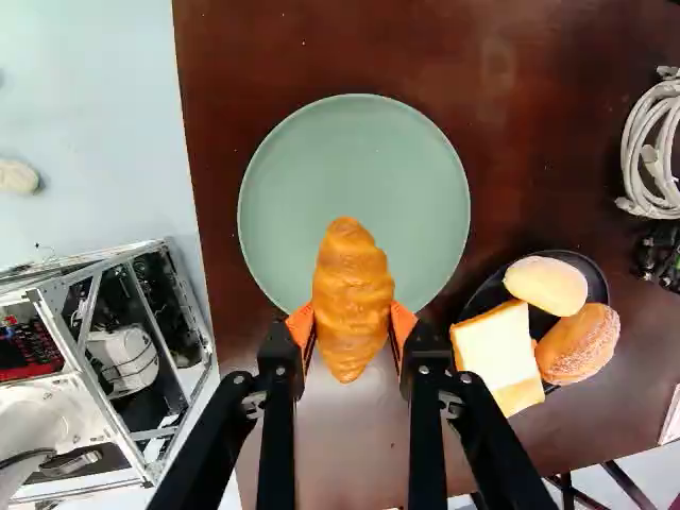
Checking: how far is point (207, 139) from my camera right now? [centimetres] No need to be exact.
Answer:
24 centimetres
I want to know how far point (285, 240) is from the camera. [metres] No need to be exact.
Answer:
0.27 metres
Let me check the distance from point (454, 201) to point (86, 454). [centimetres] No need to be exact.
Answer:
96 centimetres
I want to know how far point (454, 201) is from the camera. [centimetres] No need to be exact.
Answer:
28 centimetres
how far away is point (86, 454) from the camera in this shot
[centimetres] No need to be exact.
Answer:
57 centimetres
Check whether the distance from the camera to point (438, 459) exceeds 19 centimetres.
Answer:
no
